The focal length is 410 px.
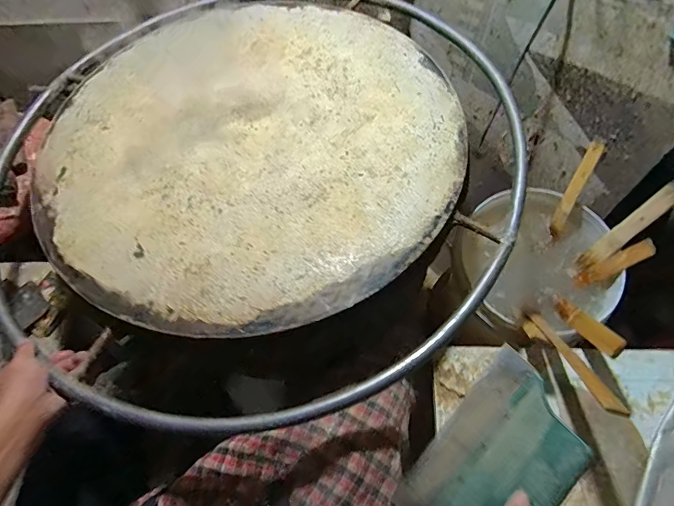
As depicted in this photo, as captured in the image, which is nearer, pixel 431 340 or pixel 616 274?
pixel 431 340

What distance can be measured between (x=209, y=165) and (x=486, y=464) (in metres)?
0.517

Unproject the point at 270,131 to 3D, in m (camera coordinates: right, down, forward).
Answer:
(-0.099, -0.184, 0.628)

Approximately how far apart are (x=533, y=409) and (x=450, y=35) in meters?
0.653

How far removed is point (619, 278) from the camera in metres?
0.673

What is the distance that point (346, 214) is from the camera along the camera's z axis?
1.803 feet

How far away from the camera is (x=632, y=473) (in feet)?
1.735

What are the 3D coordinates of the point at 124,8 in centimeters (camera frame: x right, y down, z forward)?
(-52.2, -60.2, 105.4)

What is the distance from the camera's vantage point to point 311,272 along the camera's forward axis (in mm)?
515

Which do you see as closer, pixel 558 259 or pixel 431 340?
pixel 431 340

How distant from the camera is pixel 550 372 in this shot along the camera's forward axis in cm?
62.2

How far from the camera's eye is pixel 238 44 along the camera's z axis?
720 mm

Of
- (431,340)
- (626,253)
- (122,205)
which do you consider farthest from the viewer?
(626,253)

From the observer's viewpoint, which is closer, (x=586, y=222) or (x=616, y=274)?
(x=616, y=274)

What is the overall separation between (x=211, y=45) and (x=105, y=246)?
15.66 inches

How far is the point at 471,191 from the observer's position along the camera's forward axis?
1.064 m

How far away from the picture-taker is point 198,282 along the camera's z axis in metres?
0.518

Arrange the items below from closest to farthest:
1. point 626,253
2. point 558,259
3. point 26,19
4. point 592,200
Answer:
1. point 626,253
2. point 558,259
3. point 592,200
4. point 26,19

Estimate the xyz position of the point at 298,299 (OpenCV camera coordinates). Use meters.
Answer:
(-0.045, 0.057, 0.500)

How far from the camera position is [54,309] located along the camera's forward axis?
2.455 ft

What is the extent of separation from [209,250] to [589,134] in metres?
0.731

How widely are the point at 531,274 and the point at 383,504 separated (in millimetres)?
475

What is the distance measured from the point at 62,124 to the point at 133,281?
12.58 inches
